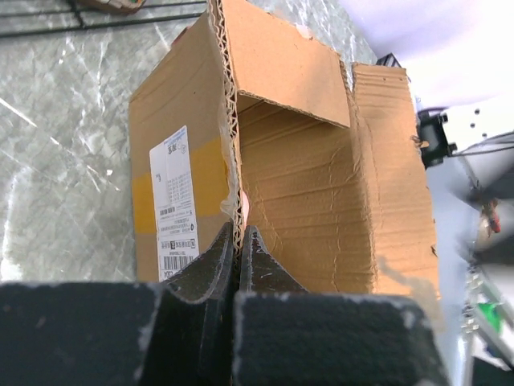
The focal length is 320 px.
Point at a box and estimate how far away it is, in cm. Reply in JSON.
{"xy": [261, 118], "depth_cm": 33.3}
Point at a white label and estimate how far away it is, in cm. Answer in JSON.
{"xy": [170, 166], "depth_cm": 23.8}
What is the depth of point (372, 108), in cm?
30.0
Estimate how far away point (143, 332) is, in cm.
3.4
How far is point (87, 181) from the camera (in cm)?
31.4
